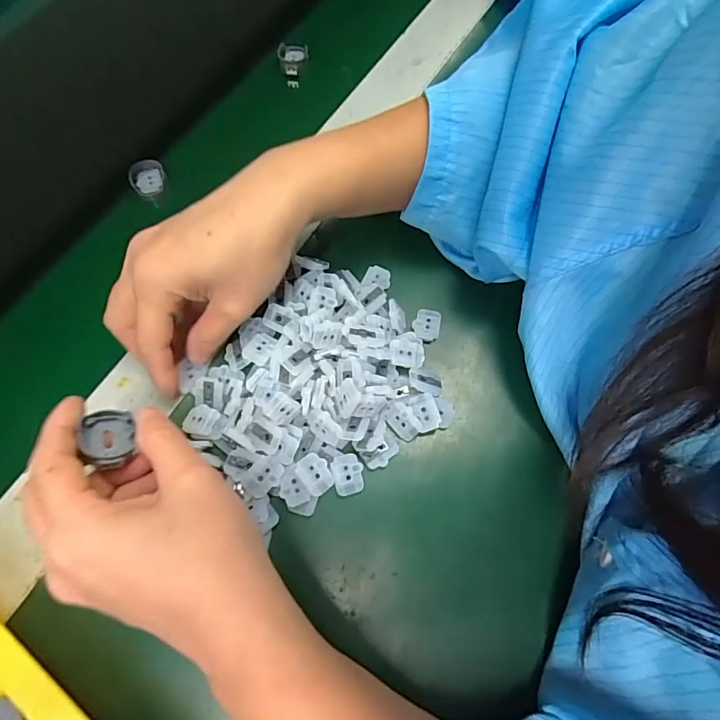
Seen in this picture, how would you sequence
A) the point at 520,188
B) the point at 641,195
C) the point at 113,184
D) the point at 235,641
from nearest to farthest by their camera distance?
the point at 235,641 → the point at 641,195 → the point at 520,188 → the point at 113,184

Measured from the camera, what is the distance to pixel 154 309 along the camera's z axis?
226 mm

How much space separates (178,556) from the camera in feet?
0.56

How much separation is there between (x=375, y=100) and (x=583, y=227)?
232mm

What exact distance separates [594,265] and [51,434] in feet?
0.88

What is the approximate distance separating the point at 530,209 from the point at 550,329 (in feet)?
0.22

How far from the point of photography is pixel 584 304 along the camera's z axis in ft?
0.78

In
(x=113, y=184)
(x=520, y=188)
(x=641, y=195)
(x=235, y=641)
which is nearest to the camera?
(x=235, y=641)

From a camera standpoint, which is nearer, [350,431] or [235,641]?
[235,641]

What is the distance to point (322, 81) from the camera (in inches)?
15.93

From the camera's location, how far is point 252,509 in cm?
24.3

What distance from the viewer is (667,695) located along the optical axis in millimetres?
166

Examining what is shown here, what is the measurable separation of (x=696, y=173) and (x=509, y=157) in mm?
84

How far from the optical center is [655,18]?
0.21 metres

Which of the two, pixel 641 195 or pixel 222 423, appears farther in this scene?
pixel 222 423

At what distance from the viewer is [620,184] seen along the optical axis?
212 mm

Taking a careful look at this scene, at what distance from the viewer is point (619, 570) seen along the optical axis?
0.577ft

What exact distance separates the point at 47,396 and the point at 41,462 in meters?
0.19

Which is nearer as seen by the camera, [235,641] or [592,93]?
[235,641]

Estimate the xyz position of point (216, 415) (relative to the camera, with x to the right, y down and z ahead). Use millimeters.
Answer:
(-82, 31, 258)

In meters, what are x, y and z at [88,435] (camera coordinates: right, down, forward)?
(-0.131, 0.037, 0.218)

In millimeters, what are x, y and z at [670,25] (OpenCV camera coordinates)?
(144, -155, 209)

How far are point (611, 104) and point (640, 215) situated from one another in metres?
0.06
